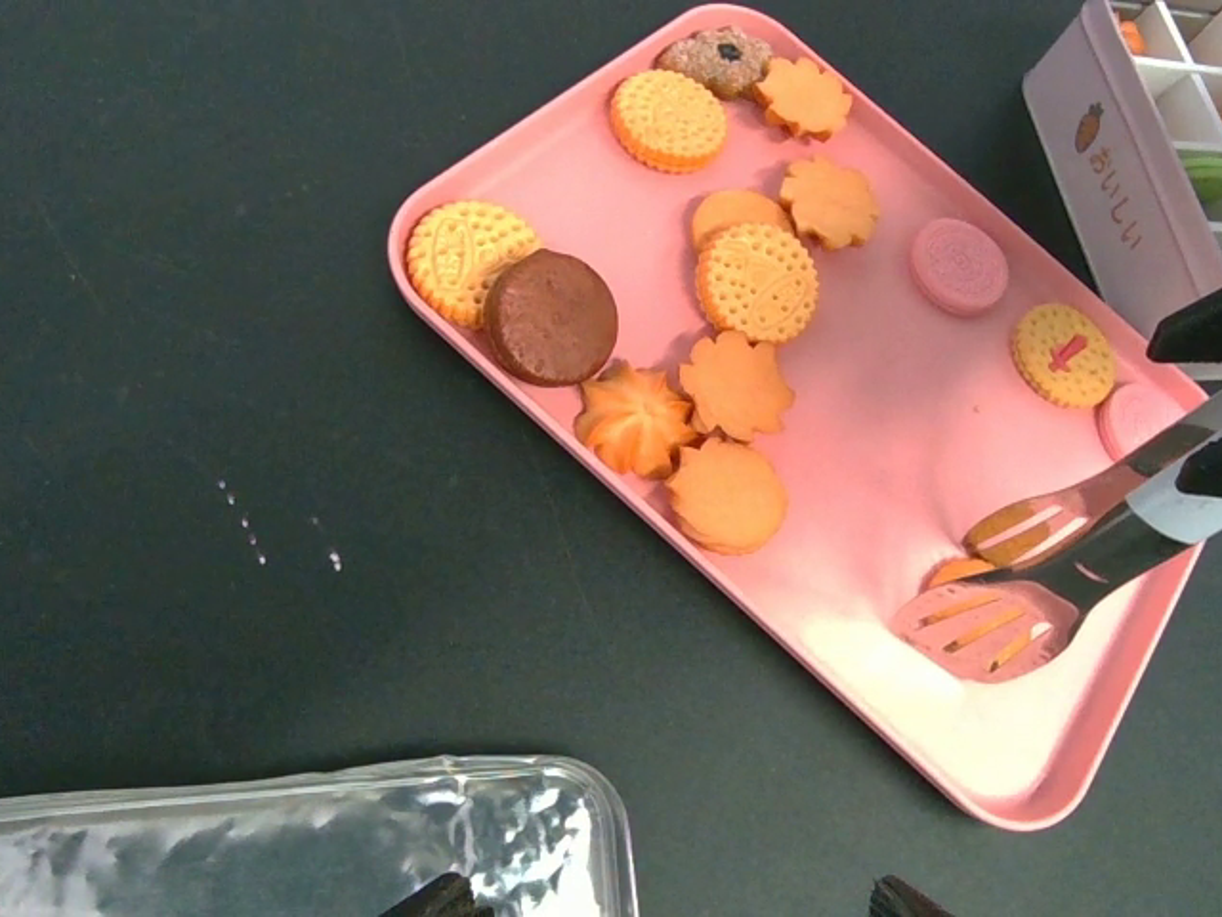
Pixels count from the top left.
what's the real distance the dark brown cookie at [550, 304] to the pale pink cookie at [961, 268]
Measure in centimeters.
Approximately 18.4 cm.

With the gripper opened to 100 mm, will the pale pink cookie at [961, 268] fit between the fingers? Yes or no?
Yes.

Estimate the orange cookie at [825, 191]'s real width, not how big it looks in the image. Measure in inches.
Approximately 1.6 in.

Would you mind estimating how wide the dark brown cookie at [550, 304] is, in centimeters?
Approximately 4.5 cm.

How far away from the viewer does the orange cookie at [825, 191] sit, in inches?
Approximately 13.2 in.

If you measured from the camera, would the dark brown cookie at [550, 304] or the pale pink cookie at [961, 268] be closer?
The dark brown cookie.

